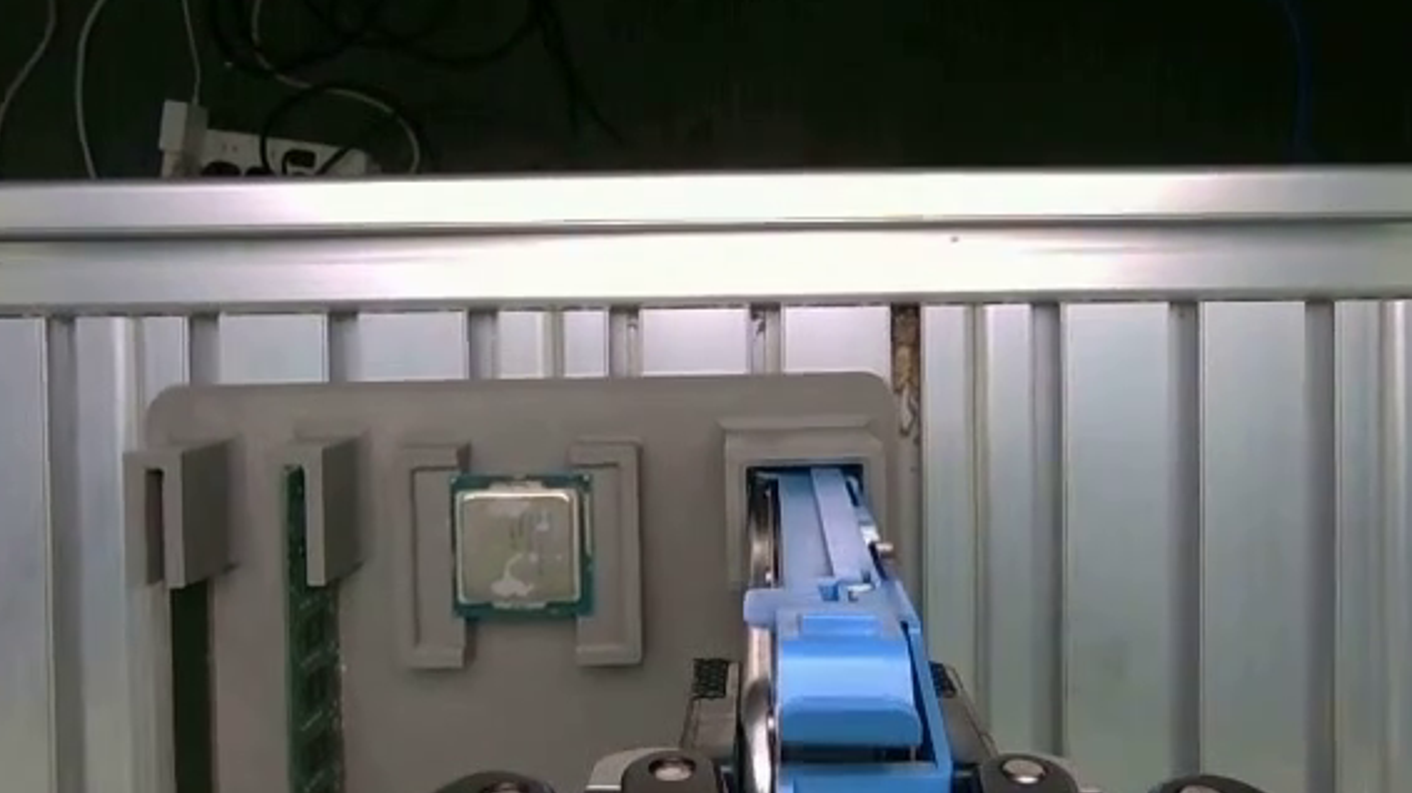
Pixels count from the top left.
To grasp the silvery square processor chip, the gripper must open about 3.5 cm.
